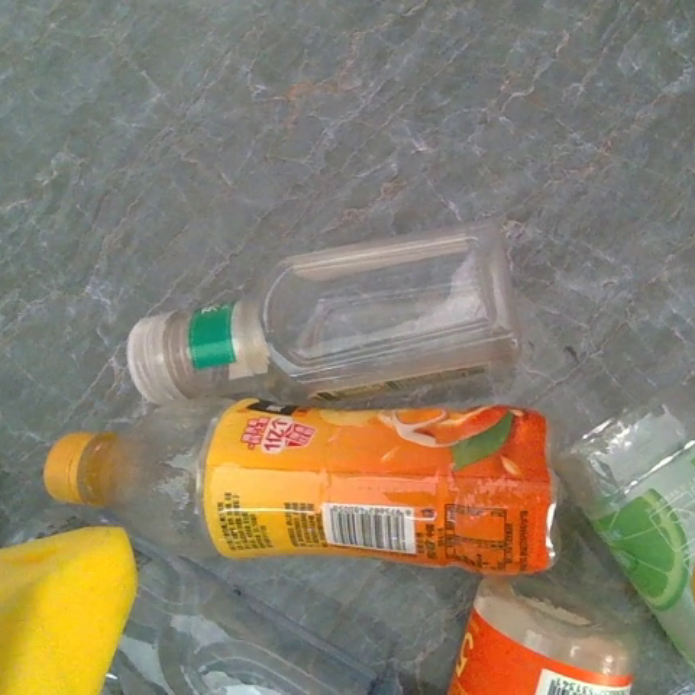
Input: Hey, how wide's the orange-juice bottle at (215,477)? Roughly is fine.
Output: about 2 inches
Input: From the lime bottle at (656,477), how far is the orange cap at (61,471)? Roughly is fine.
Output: about 9 inches
